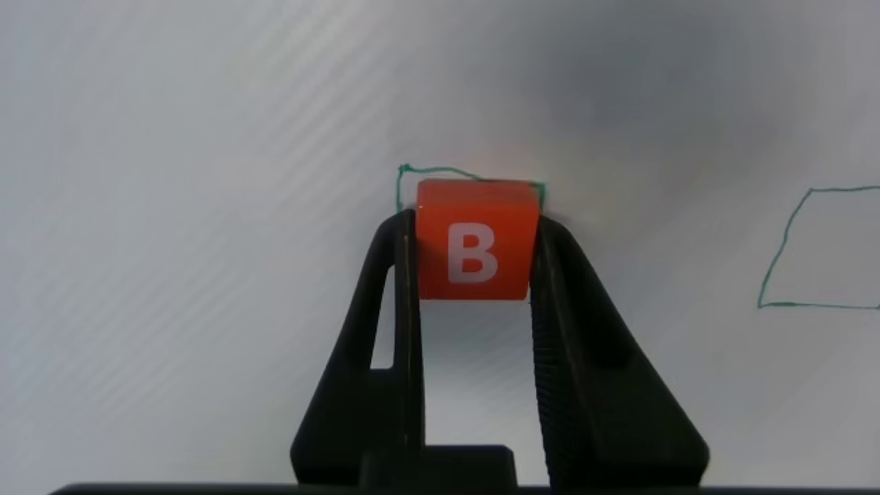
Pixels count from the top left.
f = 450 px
Input: How wide do my fingers need to spread to hold the block?
Output: Around 29 millimeters
